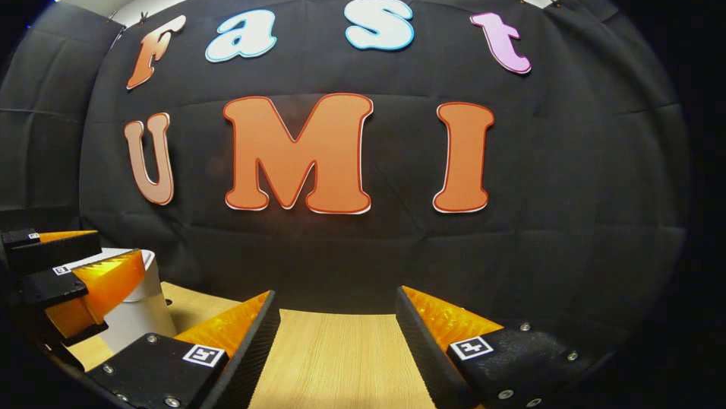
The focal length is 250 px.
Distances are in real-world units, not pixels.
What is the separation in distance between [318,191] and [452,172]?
312mm

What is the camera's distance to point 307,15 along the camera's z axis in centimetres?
44.8

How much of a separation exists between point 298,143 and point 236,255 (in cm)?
37.8

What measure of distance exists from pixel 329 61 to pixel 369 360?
2.631 ft

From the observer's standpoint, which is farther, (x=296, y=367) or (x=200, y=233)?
(x=200, y=233)

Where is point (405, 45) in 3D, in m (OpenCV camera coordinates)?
(0.123, -0.438, 0.474)

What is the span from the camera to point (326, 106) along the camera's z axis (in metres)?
0.49

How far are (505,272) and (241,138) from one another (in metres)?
0.84

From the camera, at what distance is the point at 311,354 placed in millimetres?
467

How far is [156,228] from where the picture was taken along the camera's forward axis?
55.0 centimetres

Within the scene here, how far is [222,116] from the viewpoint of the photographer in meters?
0.48

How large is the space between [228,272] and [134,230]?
40.0 centimetres

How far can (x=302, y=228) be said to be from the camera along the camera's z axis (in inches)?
21.80

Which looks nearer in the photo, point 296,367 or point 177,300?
point 296,367

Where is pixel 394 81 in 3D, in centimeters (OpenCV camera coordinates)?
(8.3, -31.6, 49.1)

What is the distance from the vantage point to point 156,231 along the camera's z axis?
55.1 centimetres

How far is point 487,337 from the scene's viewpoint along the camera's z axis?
0.08 metres

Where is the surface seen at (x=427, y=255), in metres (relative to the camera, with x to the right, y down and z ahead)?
(0.165, 0.148, 0.591)

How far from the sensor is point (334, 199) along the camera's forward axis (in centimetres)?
53.1

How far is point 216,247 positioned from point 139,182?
1.174 ft
